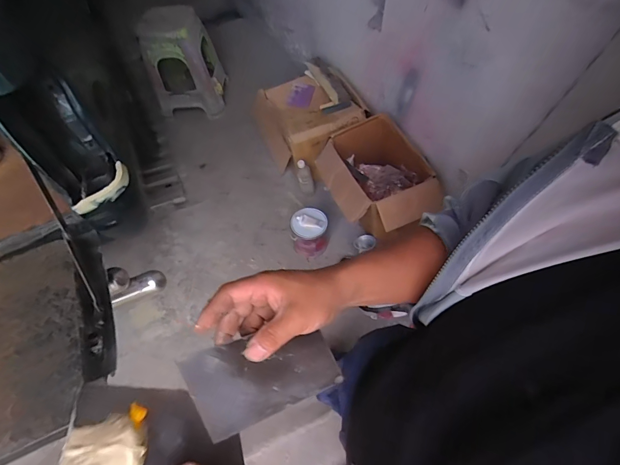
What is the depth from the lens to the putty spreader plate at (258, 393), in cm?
31.7
